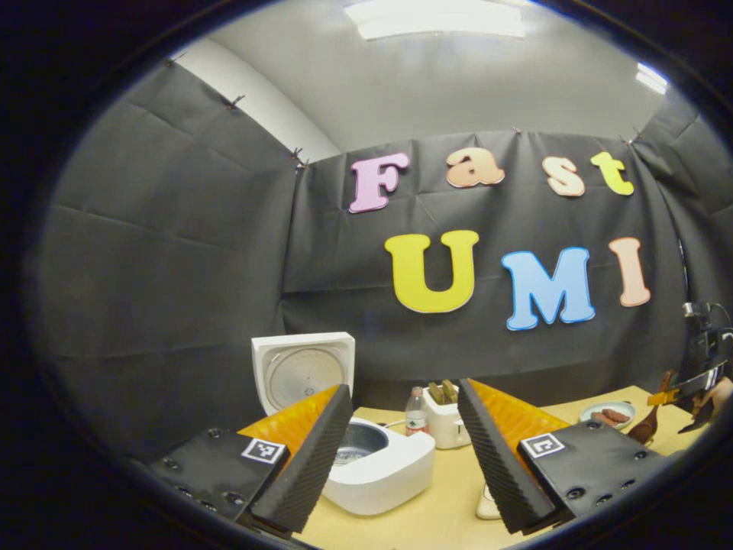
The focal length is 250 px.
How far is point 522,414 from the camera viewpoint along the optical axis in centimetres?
8.2

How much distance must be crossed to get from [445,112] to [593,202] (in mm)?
1928

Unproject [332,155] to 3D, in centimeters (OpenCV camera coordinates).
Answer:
(-45.8, -162.6, 261.4)

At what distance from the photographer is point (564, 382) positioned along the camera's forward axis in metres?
0.60

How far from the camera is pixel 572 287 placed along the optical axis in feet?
2.14

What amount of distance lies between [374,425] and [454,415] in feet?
0.73

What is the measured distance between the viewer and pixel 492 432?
0.246ft

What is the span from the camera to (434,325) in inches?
32.74

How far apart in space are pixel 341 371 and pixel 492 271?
24.83 inches

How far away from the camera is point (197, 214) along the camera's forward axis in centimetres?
70.7

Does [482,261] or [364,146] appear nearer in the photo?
[482,261]

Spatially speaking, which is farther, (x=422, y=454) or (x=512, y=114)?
(x=512, y=114)

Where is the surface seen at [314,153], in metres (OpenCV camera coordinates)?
(-0.601, -1.450, 2.275)

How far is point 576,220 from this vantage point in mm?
672

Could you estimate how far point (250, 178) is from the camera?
3.157 ft

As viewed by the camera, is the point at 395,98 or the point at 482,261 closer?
the point at 482,261

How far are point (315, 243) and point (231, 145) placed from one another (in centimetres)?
67.6

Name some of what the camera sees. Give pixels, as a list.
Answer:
- white rice cooker (385, 467)
